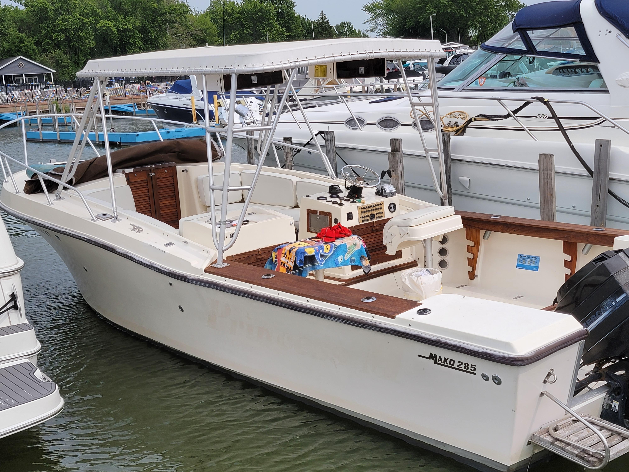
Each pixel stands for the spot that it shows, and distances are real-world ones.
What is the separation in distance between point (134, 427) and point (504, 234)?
2902mm

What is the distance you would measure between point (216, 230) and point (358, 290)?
46.6 inches

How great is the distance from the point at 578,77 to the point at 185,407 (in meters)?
5.52

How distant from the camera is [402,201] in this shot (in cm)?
509

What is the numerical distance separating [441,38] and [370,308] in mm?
56877

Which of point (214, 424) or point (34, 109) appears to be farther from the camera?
point (34, 109)

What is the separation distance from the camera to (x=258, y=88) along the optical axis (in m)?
4.32

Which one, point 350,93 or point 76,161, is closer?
point 76,161

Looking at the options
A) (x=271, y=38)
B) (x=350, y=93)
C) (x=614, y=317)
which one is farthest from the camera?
(x=271, y=38)

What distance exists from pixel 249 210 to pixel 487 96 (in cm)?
383

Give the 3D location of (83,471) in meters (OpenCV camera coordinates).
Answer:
(-1.34, 1.37, 3.62)

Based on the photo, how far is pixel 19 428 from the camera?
10.7 ft

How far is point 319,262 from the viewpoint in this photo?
399cm

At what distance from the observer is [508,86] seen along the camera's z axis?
745cm

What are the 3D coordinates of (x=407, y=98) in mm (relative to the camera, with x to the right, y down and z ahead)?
(1378, -2035, 9234)

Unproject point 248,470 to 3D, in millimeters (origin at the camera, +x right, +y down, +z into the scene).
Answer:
(-377, 1327, 3537)

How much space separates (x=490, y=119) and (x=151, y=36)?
5552 centimetres

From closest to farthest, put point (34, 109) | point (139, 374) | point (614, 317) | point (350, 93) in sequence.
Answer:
1. point (614, 317)
2. point (139, 374)
3. point (350, 93)
4. point (34, 109)

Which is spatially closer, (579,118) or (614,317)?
(614,317)

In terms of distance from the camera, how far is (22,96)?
108ft

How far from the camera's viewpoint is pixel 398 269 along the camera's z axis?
481cm

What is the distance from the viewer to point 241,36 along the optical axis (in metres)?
65.9

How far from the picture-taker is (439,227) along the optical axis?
13.9 ft
